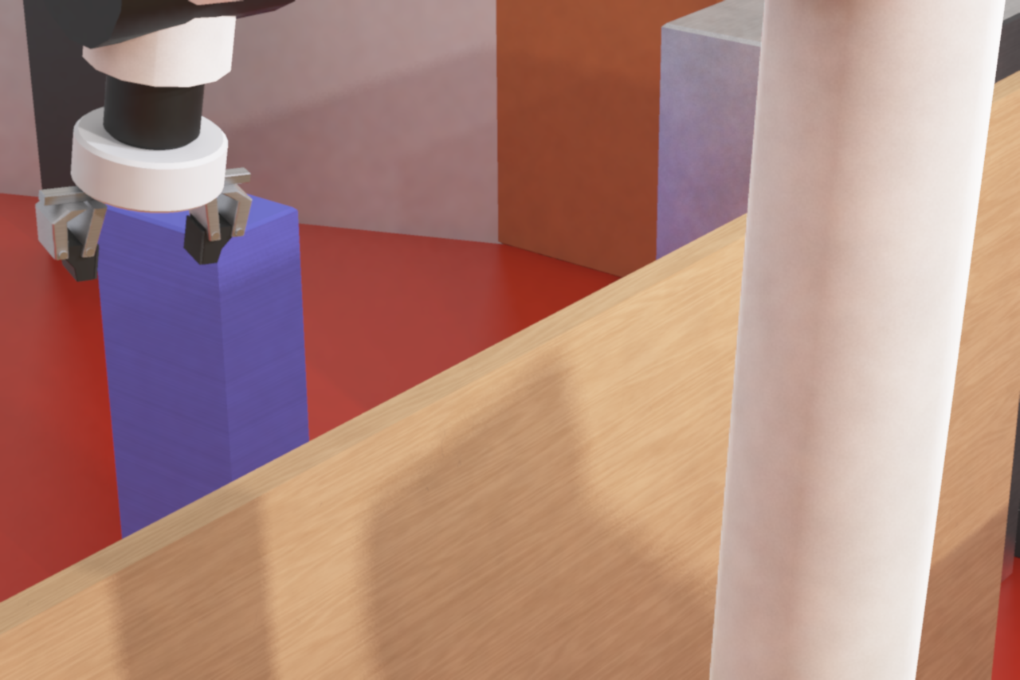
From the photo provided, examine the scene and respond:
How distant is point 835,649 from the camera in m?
0.792

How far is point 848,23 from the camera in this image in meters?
0.690

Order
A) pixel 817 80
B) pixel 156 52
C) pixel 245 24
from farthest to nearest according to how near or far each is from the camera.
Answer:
pixel 245 24 > pixel 156 52 > pixel 817 80

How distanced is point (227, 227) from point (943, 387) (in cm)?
55.1

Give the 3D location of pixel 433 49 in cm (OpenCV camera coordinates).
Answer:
(-13.5, -51.5, 385.1)

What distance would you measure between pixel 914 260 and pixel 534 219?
10.412 ft

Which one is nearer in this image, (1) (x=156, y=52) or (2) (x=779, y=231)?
(2) (x=779, y=231)

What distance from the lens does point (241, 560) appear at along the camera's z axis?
1.005 meters

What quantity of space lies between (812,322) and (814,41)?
99 mm

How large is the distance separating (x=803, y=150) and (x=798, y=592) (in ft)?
0.551

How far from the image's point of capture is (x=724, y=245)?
50.64 inches

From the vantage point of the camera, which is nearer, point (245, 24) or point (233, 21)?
point (233, 21)

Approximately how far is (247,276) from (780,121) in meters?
1.739

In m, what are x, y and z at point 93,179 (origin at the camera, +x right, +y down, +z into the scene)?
(-0.219, -0.085, 1.144)

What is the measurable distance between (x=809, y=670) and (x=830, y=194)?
0.189 metres

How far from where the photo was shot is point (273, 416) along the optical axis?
251.5cm

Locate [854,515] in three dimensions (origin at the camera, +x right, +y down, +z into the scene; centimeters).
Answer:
(12.2, 6.2, 76.7)

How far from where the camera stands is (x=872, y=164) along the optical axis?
0.709 metres

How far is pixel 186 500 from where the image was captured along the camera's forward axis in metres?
2.551

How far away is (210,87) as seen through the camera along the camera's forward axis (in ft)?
13.146

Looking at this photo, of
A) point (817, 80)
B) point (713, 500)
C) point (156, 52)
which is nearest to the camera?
point (817, 80)

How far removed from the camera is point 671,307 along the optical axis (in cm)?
125.4
